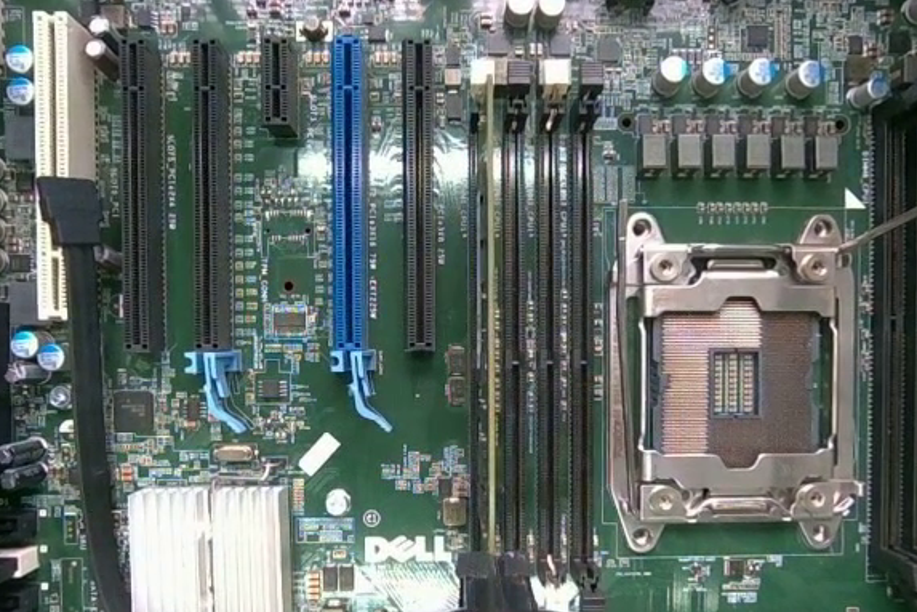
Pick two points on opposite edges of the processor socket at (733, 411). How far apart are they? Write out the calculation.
Actual size ≈ 8.3 cm
Opposite edges: (730, 245), (735, 521)
Apparent size = √((735 − 730)² + (521 − 245)²) = 276 px
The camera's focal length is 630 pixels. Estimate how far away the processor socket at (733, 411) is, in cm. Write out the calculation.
Distance from the camera = focal length × actual size / apparent size = 630 × 8.3 / 276 = 18.9 cm
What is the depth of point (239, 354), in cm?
18.9
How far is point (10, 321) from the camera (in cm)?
18.5
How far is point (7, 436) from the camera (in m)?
0.187
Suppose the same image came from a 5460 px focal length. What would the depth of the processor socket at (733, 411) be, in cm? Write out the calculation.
Distance from the camera = focal length × actual size / apparent size = 5460 × 8.3 / 276 = 164.2 cm
